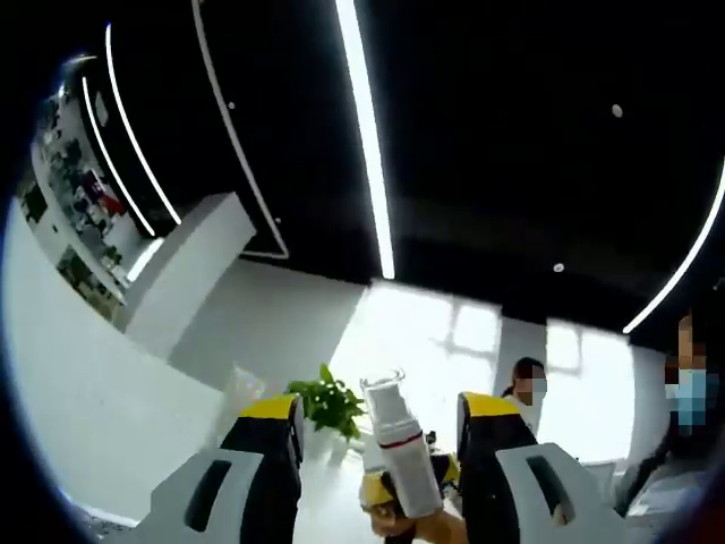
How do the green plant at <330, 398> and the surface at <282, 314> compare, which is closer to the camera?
green plant at <330, 398>
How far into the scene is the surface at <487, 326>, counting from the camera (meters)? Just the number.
2.57
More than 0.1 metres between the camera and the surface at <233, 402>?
yes
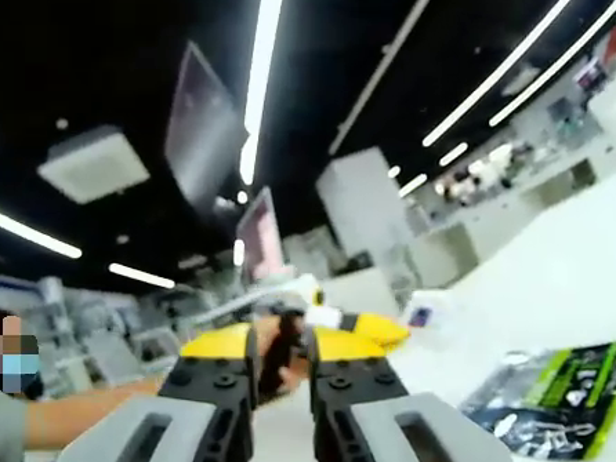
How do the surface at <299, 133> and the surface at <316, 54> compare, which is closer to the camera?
surface at <316, 54>
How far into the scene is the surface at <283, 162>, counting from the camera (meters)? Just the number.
4.37
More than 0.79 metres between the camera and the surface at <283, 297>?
no
